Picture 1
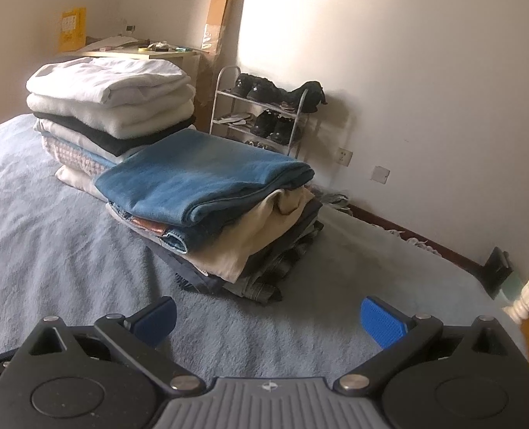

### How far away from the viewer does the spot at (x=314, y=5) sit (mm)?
It's roughly 1052 millimetres from the lens.

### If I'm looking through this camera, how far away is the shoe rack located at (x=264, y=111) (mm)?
1279 millimetres from the camera.

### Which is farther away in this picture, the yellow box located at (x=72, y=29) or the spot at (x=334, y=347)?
It would be the yellow box located at (x=72, y=29).

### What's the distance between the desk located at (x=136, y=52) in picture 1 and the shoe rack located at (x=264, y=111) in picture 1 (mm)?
About 703 millimetres, straight-line.

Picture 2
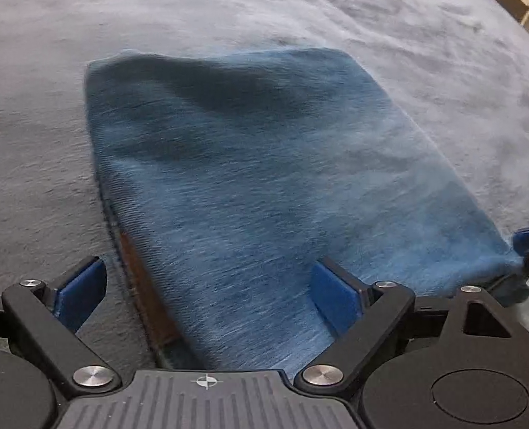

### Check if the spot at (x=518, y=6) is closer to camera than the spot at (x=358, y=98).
No.

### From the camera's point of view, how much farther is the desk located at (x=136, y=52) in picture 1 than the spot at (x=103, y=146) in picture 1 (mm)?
Roughly 755 millimetres farther from the camera.

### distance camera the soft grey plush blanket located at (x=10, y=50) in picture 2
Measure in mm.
The depth is 252 millimetres.

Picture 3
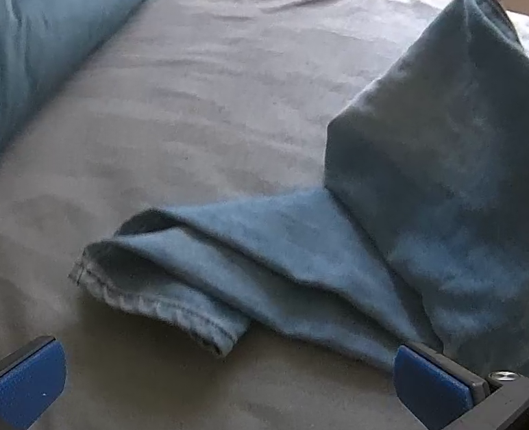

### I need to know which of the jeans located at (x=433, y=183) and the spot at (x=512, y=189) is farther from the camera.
The jeans located at (x=433, y=183) is the farther one.

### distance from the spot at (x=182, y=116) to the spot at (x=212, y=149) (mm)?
About 68 millimetres apart.

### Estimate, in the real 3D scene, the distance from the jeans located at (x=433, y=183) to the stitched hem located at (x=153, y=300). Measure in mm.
It's about 213 millimetres.

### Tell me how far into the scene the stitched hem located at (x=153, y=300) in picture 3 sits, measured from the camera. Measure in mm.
321 millimetres from the camera.

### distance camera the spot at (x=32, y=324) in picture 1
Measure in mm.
Looks like 253 millimetres.

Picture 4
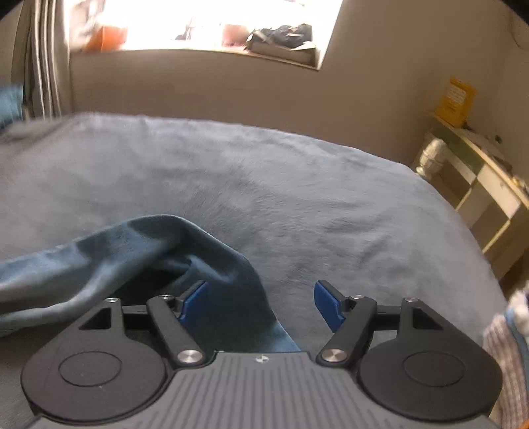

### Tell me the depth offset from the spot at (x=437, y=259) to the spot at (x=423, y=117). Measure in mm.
735 millimetres behind.

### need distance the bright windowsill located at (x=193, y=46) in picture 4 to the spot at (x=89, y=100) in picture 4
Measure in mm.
Estimated: 682 millimetres.

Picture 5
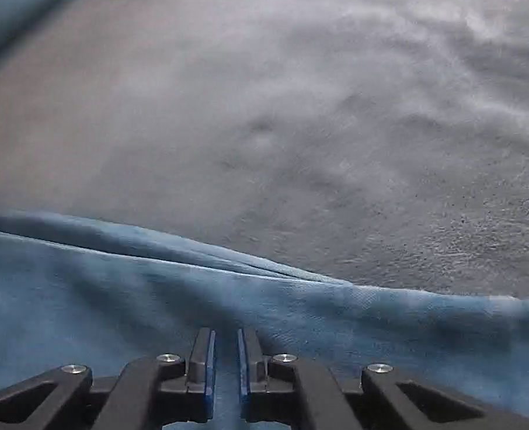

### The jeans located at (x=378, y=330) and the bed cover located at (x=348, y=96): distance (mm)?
Looks like 163 millimetres.

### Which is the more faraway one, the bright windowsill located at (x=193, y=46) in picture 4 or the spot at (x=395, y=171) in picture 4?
The bright windowsill located at (x=193, y=46) in picture 4, I'd say.

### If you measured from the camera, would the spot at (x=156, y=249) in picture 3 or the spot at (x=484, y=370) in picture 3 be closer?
The spot at (x=484, y=370) in picture 3, I think.

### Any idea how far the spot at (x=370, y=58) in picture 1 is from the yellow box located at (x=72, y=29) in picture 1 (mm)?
About 1601 millimetres, straight-line.

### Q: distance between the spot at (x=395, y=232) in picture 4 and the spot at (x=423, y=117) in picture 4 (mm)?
They're about 1179 millimetres apart.

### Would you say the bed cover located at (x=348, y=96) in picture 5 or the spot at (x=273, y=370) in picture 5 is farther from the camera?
The more distant is the bed cover located at (x=348, y=96) in picture 5.

